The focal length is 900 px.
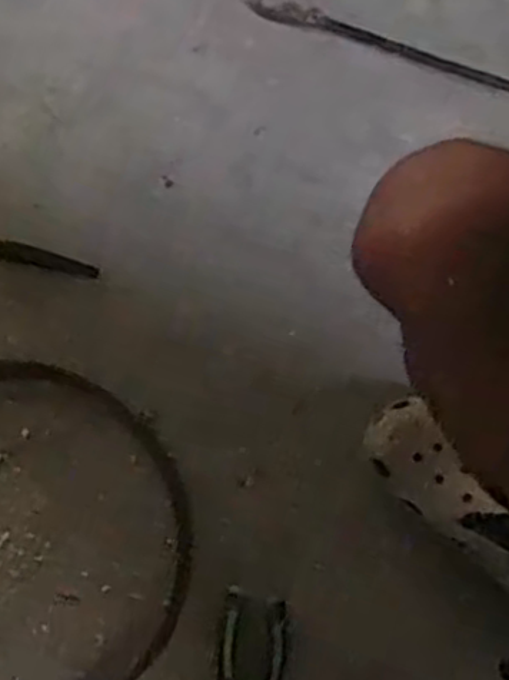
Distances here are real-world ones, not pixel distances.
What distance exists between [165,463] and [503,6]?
593 millimetres

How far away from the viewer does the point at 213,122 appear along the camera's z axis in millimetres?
881

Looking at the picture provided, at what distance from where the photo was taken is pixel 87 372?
2.534ft

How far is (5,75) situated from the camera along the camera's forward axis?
0.854m

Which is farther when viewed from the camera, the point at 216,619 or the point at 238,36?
the point at 238,36

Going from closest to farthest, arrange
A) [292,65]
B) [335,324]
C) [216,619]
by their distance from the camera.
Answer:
[216,619] → [335,324] → [292,65]

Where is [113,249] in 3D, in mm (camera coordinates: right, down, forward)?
(-128, -82, 813)

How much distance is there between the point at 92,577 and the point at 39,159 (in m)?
0.385

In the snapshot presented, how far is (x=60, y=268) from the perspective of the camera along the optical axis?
0.795 metres

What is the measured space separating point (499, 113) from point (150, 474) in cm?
47.5

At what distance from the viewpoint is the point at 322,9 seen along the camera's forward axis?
0.922 meters

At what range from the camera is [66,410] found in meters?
0.758

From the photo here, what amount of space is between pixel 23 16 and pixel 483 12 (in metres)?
0.473

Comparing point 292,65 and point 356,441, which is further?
point 292,65

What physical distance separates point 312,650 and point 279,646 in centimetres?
2.5

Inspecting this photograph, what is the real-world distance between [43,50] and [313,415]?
444 mm

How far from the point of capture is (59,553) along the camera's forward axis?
2.382 feet

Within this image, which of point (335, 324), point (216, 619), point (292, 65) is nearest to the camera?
point (216, 619)

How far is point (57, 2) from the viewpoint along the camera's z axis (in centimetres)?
89.0

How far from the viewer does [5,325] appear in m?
0.766

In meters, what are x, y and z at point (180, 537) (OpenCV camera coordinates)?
(-0.061, 0.161, 0.743)

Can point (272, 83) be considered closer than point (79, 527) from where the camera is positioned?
No

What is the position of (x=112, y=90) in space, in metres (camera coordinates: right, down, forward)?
(-0.140, -0.246, 0.875)
